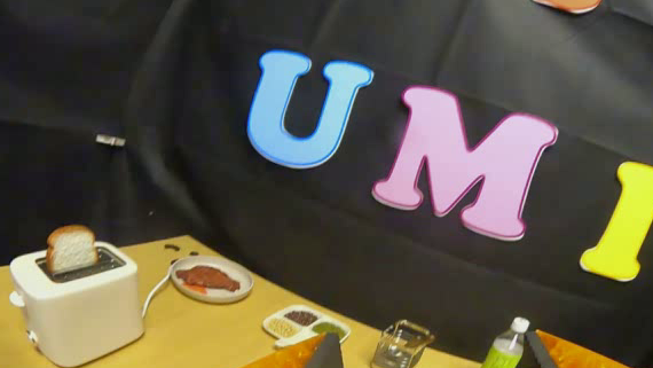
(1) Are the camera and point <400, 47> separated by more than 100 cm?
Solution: nope
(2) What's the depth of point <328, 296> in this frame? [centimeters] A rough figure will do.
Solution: 92 cm
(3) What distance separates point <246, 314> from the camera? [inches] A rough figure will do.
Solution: 30 in
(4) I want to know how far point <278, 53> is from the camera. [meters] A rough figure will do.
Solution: 0.99 m
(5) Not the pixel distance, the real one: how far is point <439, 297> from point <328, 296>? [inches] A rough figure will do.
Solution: 11 in
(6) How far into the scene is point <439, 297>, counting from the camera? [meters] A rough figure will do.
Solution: 0.79 m
